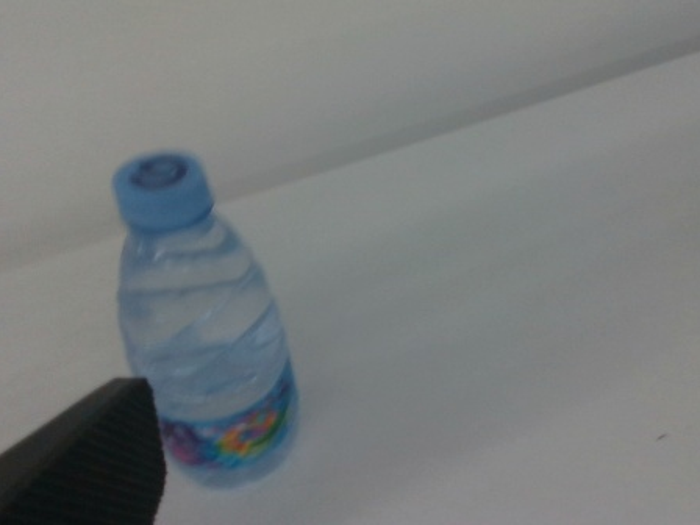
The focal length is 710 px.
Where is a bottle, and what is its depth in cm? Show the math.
Position in the image: (203, 332)
Endpoints: (123, 339), (270, 296)
Span in the image = √((270 - 123)² + (339 - 296)²) = 153 px
Real span ≈ 5.9 cm
Distance from the camera = focal length × real span / span in the image = 710 × 5.9 / 153 = 27.4 cm
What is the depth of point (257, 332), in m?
0.29
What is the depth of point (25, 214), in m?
0.50
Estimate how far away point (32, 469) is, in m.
0.09
